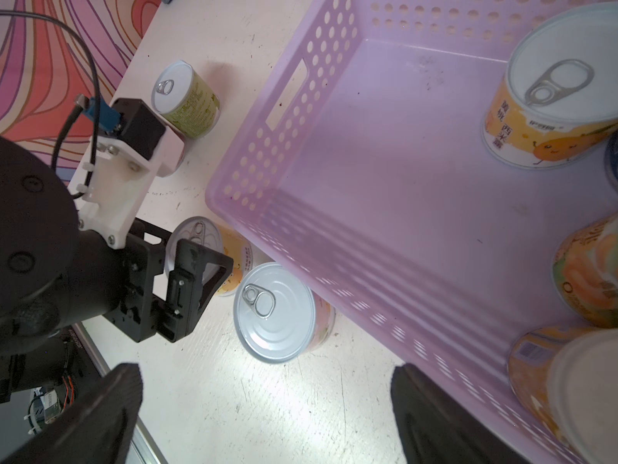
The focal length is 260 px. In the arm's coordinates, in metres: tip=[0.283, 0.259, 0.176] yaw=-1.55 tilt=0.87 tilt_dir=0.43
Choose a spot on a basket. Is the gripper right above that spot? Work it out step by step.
Basket: pixel (293, 132)
Spot straight below the gripper: (348, 346)
Gap right in the picture ≈ -0.038 m
Gap up in the picture ≈ 0.208 m
Picture right, in the arm's axes = (cos(yaw), sin(yaw)) = (cos(-1.55), sin(-1.55)) = (0.021, -1.000)
Picture up, in the arm's axes = (-sin(yaw), cos(yaw)) = (1.000, 0.021)
Move = gap right * picture right + gap up * picture up = -0.038 * (0.021, -1.000) + 0.208 * (1.000, 0.021) = (0.207, 0.042) m
Target = tip + move = (0.283, 0.259) + (0.207, 0.042) = (0.490, 0.301) m
Length of the move = sqrt(0.207^2 + 0.042^2) = 0.211 m
Lined up (within 0.02 m)? 0.211 >= 0.02, so no
